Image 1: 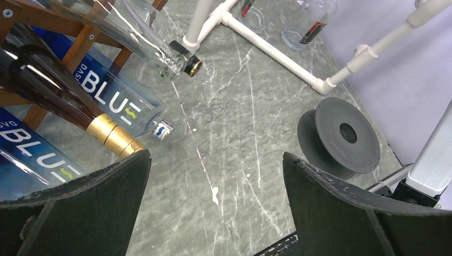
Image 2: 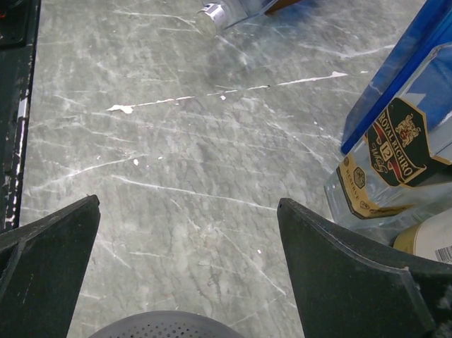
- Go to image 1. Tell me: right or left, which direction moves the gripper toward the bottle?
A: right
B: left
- B
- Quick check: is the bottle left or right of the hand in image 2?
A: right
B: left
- A
